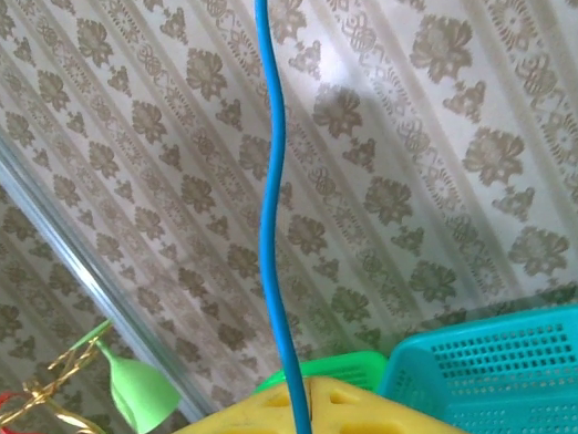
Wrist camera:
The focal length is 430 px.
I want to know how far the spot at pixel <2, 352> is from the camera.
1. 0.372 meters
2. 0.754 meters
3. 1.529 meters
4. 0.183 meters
2
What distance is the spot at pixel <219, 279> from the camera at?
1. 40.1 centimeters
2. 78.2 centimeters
2
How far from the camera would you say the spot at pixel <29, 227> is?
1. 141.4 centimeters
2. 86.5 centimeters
2
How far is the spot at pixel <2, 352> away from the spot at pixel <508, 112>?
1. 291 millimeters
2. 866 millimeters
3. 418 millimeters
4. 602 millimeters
2
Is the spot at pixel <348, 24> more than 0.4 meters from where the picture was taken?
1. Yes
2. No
1
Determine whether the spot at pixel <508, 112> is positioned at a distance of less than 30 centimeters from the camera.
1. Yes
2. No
2
